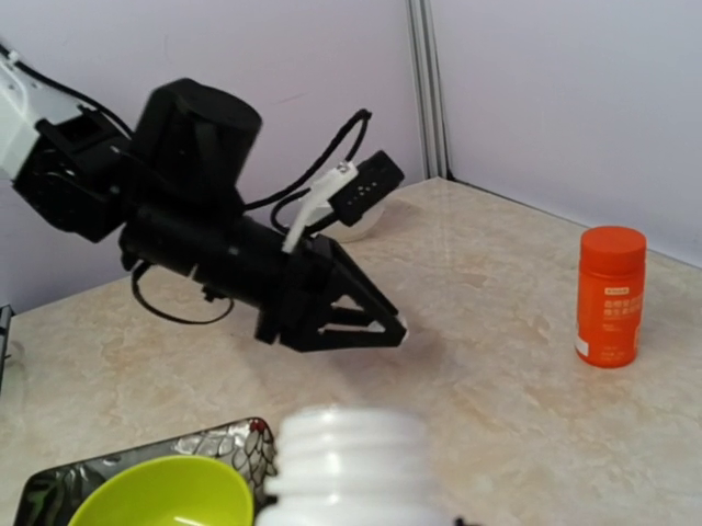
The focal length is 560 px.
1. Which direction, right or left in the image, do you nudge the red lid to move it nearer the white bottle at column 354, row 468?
Left.
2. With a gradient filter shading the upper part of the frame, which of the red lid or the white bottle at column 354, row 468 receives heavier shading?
The red lid.
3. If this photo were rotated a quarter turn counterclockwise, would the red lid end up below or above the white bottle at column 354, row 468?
Above.
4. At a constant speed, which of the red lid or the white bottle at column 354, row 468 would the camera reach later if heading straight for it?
The red lid.
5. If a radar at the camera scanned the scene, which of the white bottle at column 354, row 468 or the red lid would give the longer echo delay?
The red lid.
